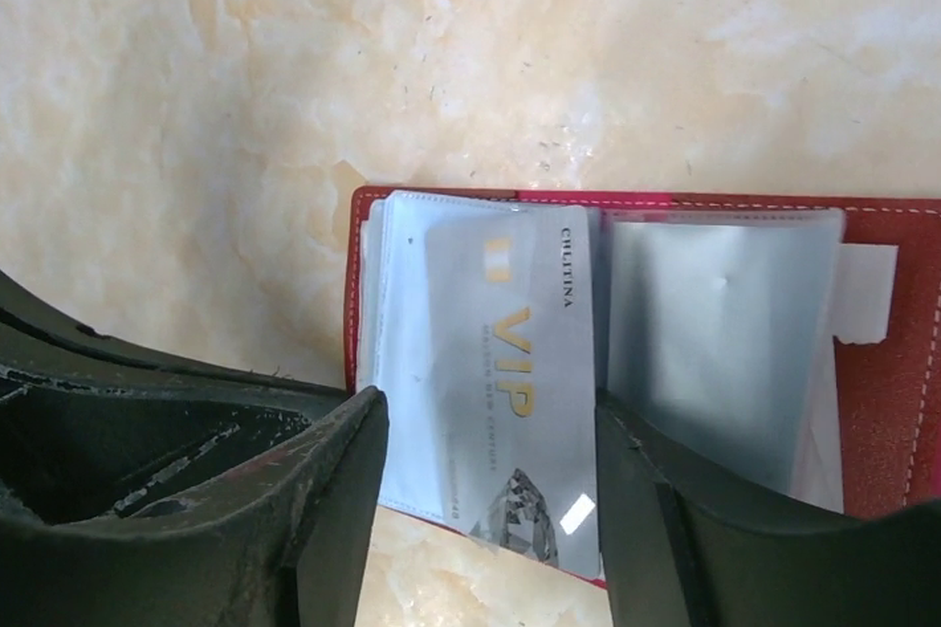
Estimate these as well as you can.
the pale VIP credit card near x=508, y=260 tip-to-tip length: 8.9 centimeters
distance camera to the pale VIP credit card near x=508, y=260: 14.5 centimeters
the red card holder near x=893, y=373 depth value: 12.0 centimeters
